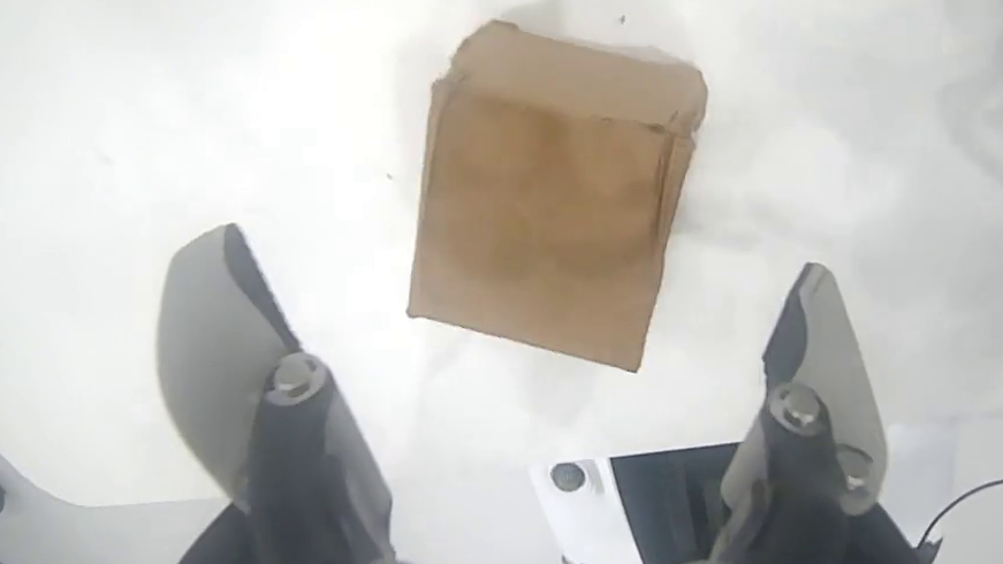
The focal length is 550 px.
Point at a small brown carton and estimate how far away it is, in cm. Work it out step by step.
Location: (546, 213)
Opposite edges: (424, 158), (673, 220)
Apparent span = sqrt((673 - 424)^2 + (220 - 158)^2) = 257 px
Real span: about 6.7 cm
Depth = focal length * real span / apparent span = 550 * 6.7 / 257 = 14.3 cm
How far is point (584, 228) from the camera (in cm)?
14.6
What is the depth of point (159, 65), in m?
0.232
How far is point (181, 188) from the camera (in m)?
0.262
